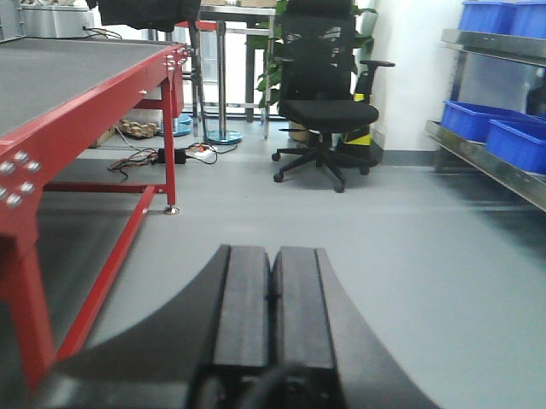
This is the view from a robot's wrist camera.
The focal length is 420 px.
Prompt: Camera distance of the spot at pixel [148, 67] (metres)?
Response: 1.282 metres.

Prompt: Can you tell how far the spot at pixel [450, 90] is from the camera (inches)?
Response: 99.6 inches.

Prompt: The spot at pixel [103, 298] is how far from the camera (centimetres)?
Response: 133.6 centimetres.

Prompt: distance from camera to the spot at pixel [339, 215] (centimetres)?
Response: 213.2 centimetres.

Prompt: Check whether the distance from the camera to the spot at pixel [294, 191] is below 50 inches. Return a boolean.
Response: False

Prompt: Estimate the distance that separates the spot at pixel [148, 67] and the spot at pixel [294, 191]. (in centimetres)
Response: 123.5 centimetres.

